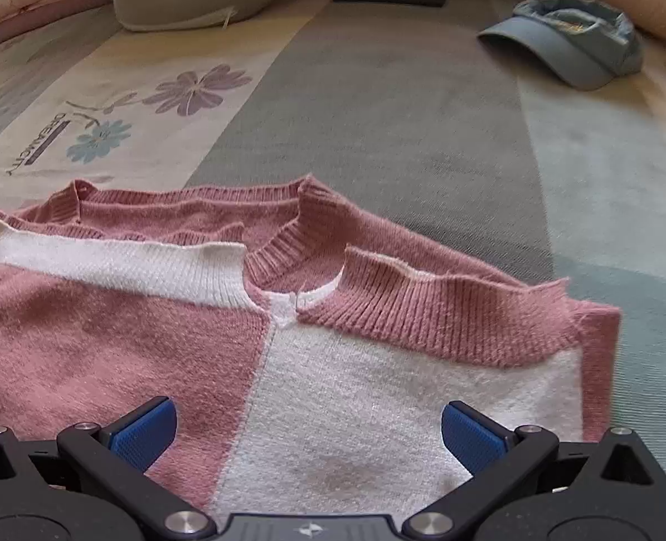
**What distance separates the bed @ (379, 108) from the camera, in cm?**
31.3

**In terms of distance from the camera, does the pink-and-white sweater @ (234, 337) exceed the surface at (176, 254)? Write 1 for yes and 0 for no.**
0

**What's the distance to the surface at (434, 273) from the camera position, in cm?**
20.2

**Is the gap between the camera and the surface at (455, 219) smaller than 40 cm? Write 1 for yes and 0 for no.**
1

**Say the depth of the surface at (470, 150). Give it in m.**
0.276

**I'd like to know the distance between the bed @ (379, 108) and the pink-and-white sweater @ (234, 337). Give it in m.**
0.227

